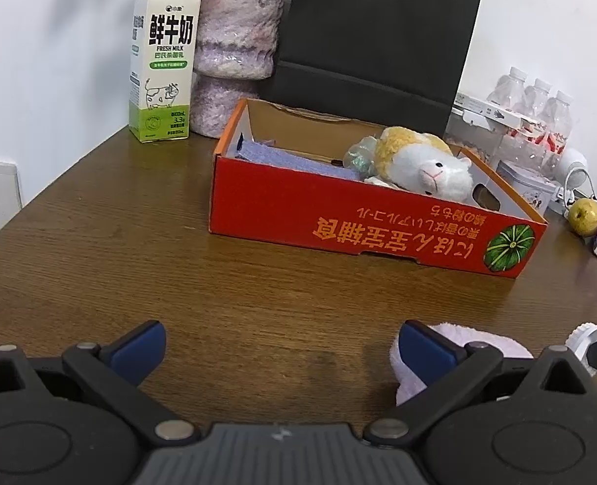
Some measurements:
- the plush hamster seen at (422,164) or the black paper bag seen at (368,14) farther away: the black paper bag
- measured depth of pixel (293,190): 27.8 cm
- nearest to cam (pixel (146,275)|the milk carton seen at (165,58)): pixel (146,275)
